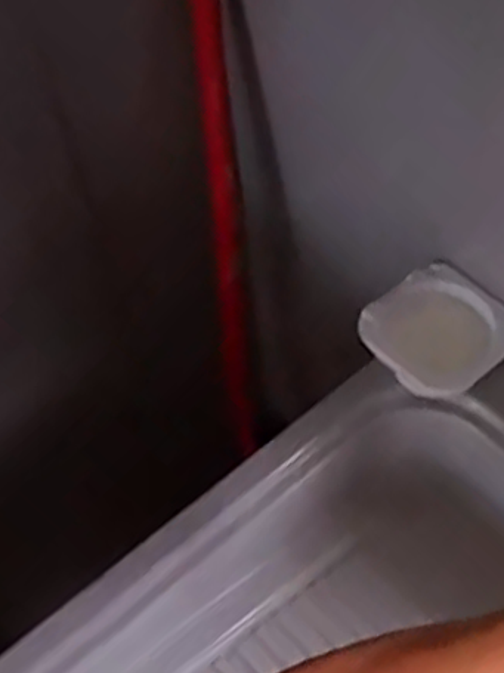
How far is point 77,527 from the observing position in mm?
1008

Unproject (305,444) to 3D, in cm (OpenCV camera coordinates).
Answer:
(4.0, 8.0, 66.8)

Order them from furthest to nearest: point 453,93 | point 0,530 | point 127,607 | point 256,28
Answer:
1. point 0,530
2. point 256,28
3. point 453,93
4. point 127,607

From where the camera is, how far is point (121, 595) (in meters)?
0.600

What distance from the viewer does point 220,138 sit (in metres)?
0.793

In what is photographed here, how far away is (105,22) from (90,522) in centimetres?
53.3

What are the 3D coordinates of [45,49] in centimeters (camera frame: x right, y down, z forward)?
(-16.1, -22.4, 73.1)

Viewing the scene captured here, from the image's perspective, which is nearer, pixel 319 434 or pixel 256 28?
pixel 319 434

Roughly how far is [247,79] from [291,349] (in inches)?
10.11

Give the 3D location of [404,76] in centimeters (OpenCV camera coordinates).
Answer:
(11.3, -19.2, 67.2)

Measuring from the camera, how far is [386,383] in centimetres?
68.1

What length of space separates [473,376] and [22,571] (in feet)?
1.886

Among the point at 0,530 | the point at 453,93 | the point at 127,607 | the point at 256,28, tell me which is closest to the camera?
the point at 127,607

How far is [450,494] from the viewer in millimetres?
695

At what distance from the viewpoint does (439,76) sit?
662mm

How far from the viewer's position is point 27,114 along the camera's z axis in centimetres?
75.3

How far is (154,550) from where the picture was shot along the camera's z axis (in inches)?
24.29

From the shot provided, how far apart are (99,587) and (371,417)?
0.230 m

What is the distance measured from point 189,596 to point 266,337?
1.029 ft

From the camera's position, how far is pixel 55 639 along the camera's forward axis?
58.6cm

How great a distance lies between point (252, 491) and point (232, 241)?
28.7cm

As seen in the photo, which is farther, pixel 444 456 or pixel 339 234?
pixel 339 234
